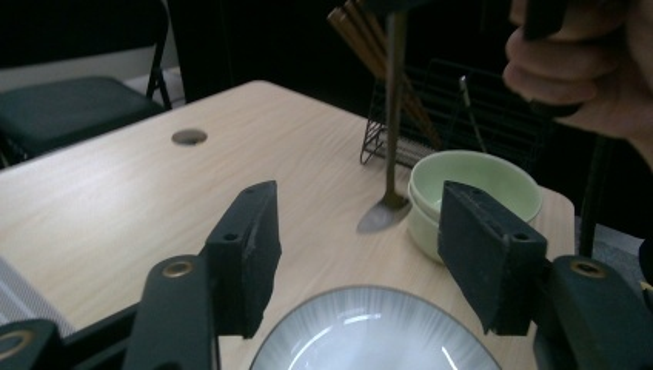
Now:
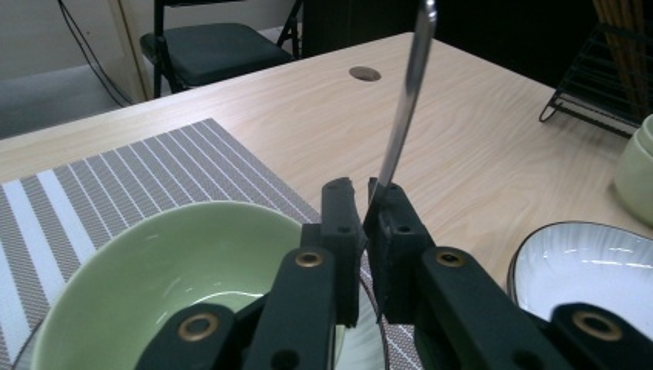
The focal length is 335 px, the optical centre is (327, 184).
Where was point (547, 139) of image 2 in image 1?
[363, 183]
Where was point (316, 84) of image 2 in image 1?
[128, 157]
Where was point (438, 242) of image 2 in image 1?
hidden
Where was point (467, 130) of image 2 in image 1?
[284, 186]
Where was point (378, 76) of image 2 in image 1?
[204, 137]
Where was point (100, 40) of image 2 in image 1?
out of view
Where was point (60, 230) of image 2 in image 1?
out of view
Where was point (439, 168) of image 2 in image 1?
hidden
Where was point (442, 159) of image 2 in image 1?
hidden
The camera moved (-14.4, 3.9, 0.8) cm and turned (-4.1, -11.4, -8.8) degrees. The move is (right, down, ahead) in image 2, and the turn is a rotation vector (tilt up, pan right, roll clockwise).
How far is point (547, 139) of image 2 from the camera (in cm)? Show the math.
In image 1: (363, 183)
Lens distortion: small
With the camera's turn undone = (363, 183) rotated by (4.1, 11.4, 8.8) degrees = (434, 170)
Disparity in x = 434 - 547 = -113 px
Pixels from centre = 434 - 327 = 107 px
Depth = (focal length × move right - pixels from centre × move ahead) / disparity = (335 × (-14.4) - 107 × 0.8) / (-113) = (-4824 - 85.6) / (-113) = -4909.6 / (-113) = 43.4 cm
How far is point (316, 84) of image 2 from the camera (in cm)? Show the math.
In image 1: (128, 157)
Lens distortion: small
With the camera's turn undone = (128, 157) rotated by (4.1, 11.4, 8.8) degrees = (215, 113)
Disparity in x = 215 - 316 = -101 px
Pixels from centre = 215 - 327 = -112 px
Depth = (focal length × move right - pixels from centre × move ahead) / disparity = (335 × (-14.4) - (-112) × 0.8) / (-101) = (-4824 - (-89.6)) / (-101) = -4734.4 / (-101) = 46.9 cm
